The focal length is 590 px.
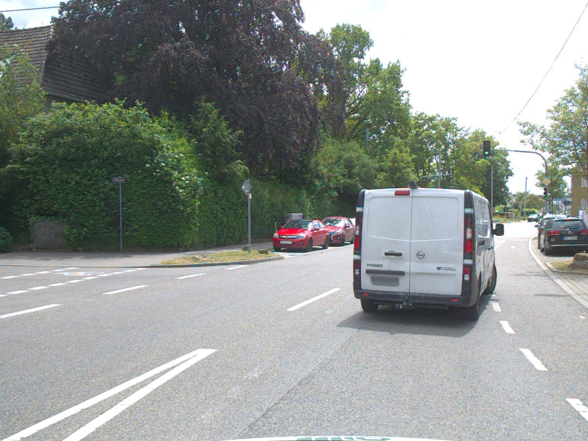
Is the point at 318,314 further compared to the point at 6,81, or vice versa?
the point at 6,81

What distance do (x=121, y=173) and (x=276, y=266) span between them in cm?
849

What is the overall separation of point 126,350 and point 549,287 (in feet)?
32.9

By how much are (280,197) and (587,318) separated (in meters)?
25.8

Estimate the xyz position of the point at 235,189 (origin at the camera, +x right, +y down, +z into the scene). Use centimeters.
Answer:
(-286, -145, 2937)

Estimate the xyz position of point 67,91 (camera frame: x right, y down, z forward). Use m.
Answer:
(-11.75, -6.40, 31.18)

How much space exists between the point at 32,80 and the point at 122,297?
17.7 metres

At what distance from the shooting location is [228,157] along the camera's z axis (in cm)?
2867

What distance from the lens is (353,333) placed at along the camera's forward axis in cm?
784

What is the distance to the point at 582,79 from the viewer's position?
18.1 meters

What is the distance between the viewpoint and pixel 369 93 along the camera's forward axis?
183 feet

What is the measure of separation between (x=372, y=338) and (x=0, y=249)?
18.2m

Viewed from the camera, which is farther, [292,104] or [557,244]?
[292,104]

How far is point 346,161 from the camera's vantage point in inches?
1822

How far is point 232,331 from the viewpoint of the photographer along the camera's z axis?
790 cm

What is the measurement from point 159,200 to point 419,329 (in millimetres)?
17505

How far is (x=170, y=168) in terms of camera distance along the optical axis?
24366 millimetres

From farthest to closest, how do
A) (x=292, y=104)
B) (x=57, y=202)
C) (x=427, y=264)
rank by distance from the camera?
(x=292, y=104), (x=57, y=202), (x=427, y=264)

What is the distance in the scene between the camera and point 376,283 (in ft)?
29.1

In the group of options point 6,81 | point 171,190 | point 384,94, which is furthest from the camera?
point 384,94

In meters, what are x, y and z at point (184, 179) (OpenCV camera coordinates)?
(-4.53, -1.63, 24.67)

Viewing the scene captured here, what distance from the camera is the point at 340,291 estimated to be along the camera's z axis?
39.8 feet
